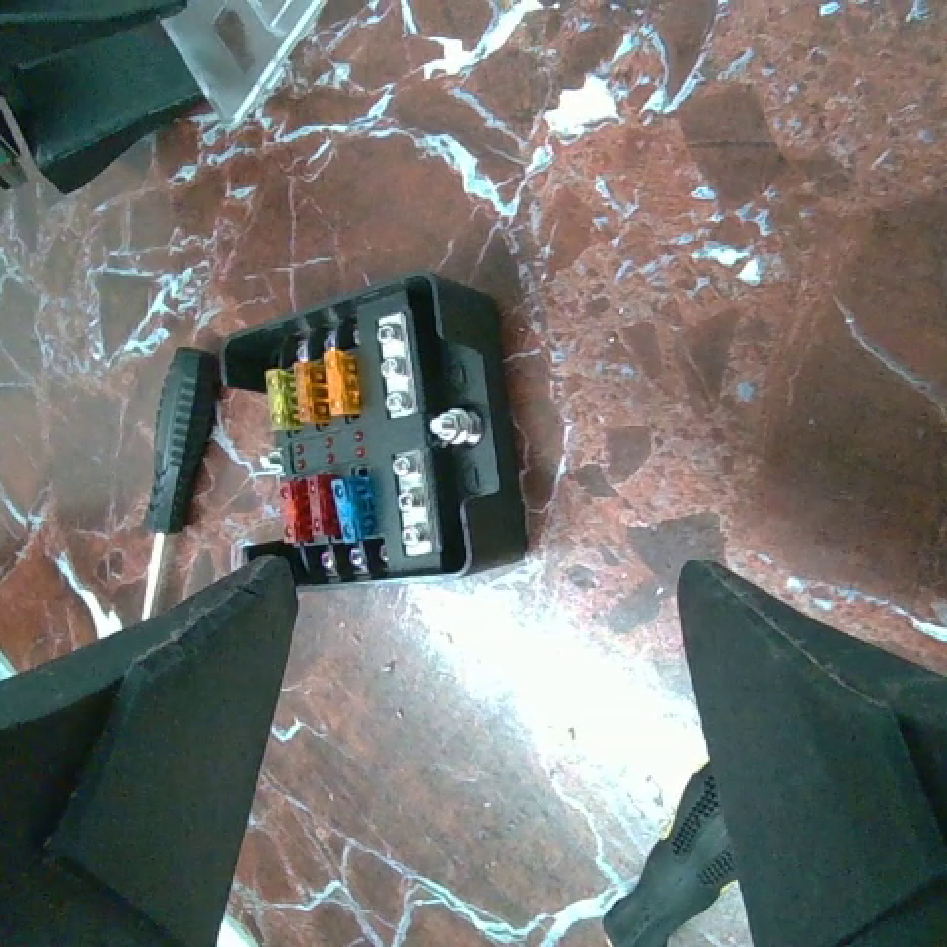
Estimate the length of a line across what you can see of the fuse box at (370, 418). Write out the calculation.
Real size ≈ 8.5 cm
Opposite edges: (355, 294), (391, 578)
Size in the image = √((391 − 355)² + (578 − 294)²) = 286 px
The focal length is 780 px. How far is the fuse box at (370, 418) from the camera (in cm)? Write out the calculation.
Distance from the camera = focal length × real size / size in the image = 780 × 8.5 / 286 = 23.2 cm
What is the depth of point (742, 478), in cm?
19.9
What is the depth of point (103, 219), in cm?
33.9
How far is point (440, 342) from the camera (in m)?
0.23
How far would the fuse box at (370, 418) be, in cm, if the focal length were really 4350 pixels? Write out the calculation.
Distance from the camera = focal length × real size / size in the image = 4350 × 8.5 / 286 = 129.3 cm
